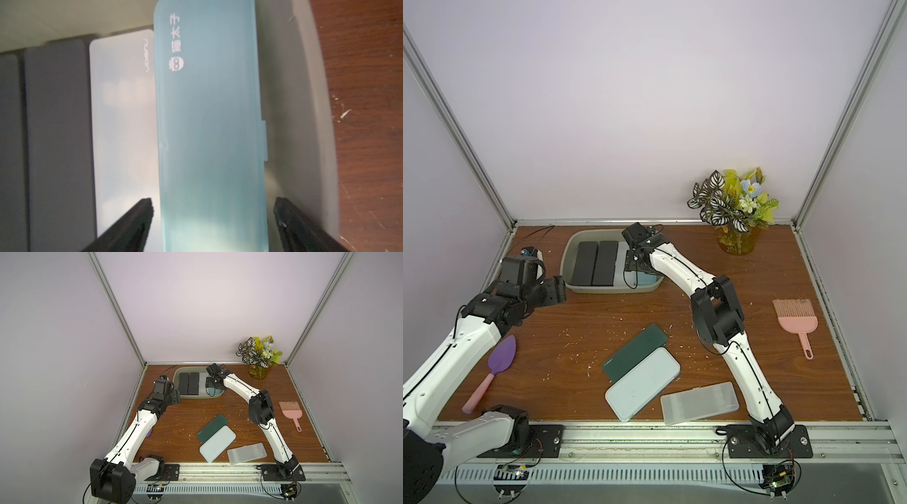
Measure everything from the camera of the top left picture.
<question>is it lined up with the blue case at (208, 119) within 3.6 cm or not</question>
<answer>No</answer>
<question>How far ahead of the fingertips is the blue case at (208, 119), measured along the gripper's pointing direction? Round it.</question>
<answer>3 cm</answer>
